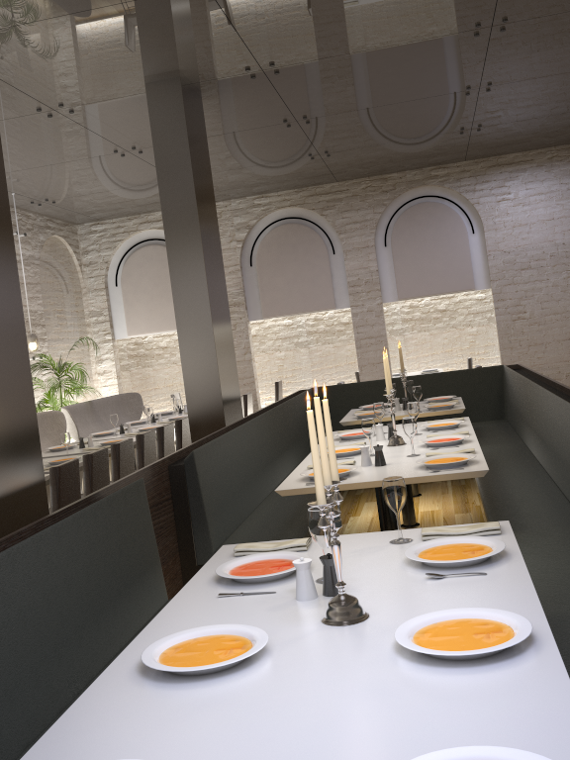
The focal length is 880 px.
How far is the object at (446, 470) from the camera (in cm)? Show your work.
Edge pixels: (429, 471), (463, 467)
True size ≈ 17.8 cm
Apparent size = √((463 − 429)² + (471 − 467)²) = 34 px
Depth = focal length × true size ÷ apparent size = 880 × 17.8 ÷ 34 = 460.7 cm
